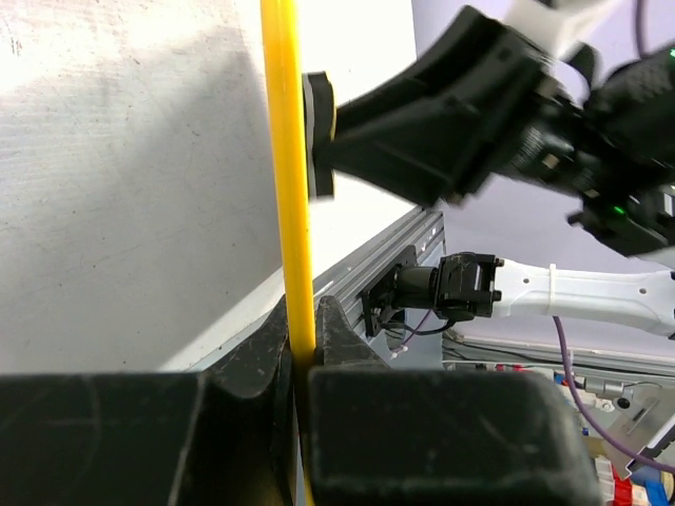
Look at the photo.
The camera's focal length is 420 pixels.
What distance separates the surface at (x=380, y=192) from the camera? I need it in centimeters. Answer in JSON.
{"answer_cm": 58.5}
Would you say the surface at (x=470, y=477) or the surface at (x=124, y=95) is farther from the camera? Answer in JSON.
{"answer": "surface at (x=124, y=95)"}
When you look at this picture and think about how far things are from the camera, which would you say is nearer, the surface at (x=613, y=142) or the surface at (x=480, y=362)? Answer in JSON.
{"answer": "surface at (x=613, y=142)"}
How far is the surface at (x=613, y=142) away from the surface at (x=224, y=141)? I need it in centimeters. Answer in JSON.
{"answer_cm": 26.0}
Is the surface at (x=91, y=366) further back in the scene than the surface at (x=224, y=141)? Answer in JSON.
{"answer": false}
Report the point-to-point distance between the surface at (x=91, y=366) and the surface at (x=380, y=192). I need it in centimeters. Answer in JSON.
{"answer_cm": 43.8}
